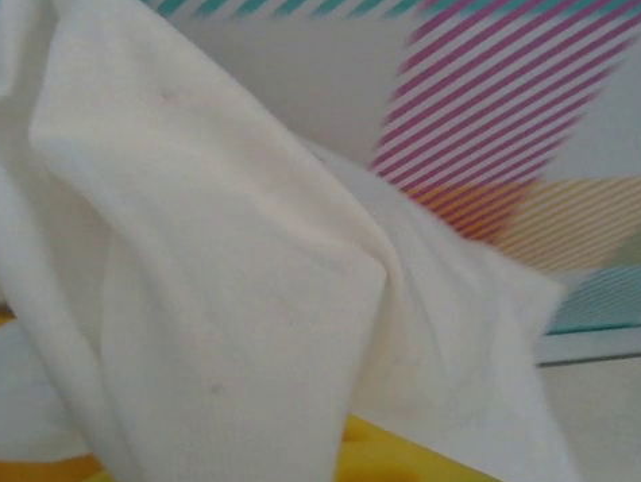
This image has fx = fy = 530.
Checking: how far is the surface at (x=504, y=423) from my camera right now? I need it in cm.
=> Approximately 26.3 centimetres
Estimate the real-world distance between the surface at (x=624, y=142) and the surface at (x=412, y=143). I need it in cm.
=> Approximately 10.4 centimetres
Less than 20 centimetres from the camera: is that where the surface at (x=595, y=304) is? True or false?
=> False
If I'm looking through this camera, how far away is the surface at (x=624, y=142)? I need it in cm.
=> Approximately 25.2 centimetres
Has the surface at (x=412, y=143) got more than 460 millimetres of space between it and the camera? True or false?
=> False
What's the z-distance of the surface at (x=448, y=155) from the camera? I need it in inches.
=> Approximately 9.3 inches
